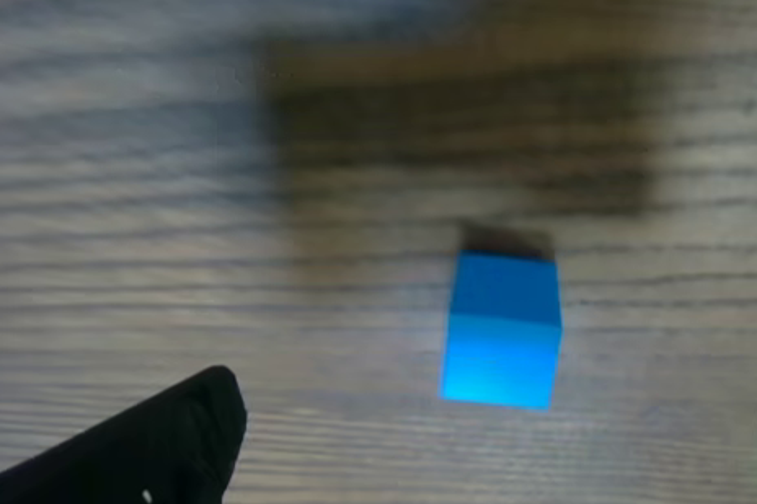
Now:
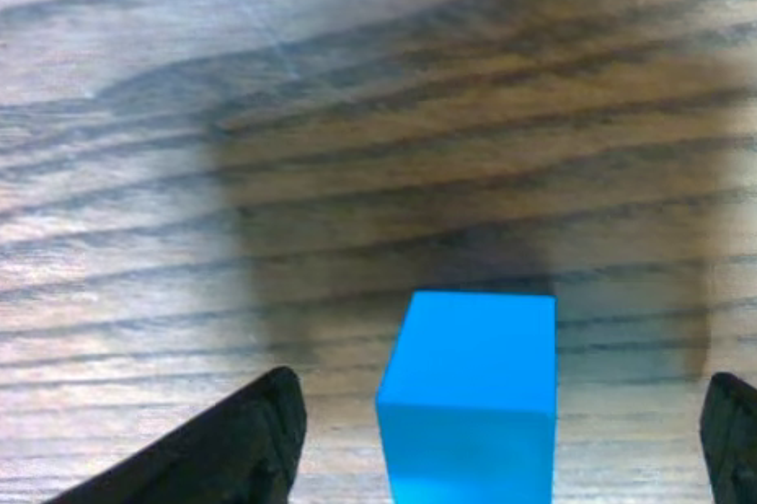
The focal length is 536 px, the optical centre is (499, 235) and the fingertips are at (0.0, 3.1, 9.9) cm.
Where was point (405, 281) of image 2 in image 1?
[453, 246]
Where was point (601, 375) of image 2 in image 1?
[583, 322]
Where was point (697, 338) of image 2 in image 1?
[650, 299]
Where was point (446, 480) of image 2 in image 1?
[488, 372]
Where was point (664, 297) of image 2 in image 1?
[629, 269]
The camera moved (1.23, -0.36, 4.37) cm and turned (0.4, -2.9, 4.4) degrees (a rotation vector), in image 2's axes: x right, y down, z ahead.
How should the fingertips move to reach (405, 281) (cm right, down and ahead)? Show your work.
In image 1: (453, 246)
Lens distortion: small
Without the rotation = (453, 246) rotated by (-0.4, 2.9, -4.4) degrees = (481, 252)
Parallax in x = 481 - 405 = 76 px
Pixels from centre = 481 - 499 = -18 px
Depth = (focal length * move right - pixels from centre * move ahead) / parallax = (536 * 1.23 - (-18) * 4.37) / 76 = (659.28 - (-78.66)) / 76 = 737.94 / 76 = 9.7 cm
Right of the camera = (x - centre x) * depth / focal length = (405 - 499) * 9.7 / 536 = -1.7 cm
Down from the camera = (y - centre y) * depth / focal length = (281 - 235) * 9.7 / 536 = 0.8 cm
Offset = (right, down, depth) - fingertips = (-1.7, 0.8, 9.7) - (0.0, 3.1, 9.9) = (-1.7, -2.3, -0.2) cm
Would the fingertips close on that exact spot? no
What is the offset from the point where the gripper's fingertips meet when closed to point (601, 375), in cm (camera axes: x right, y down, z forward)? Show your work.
In image 1: (583, 322)
Lens distortion: small
Without the rotation = (583, 322) rotated by (-0.4, 2.9, -4.4) degrees = (618, 319)
Parallax in y = 319 - 375 = -56 px
Pixels from centre = 319 - 235 = 84 px
Depth = (focal length * move down - pixels from centre * move ahead) / parallax = (536 * (-0.36) - 84 * 4.37) / (-56) = (-192.96 - 367.08) / (-56) = -560.04 / (-56) = 10.0 cm
Right of the camera = (x - centre x) * depth / focal length = (601 - 499) * 10.0 / 536 = 1.9 cm
Down from the camera = (y - centre y) * depth / focal length = (375 - 235) * 10.0 / 536 = 2.6 cm
Offset = (right, down, depth) - fingertips = (1.9, 2.6, 10.0) - (0.0, 3.1, 9.9) = (1.9, -0.5, 0.1) cm
Would the fingertips close on that exact spot? yes
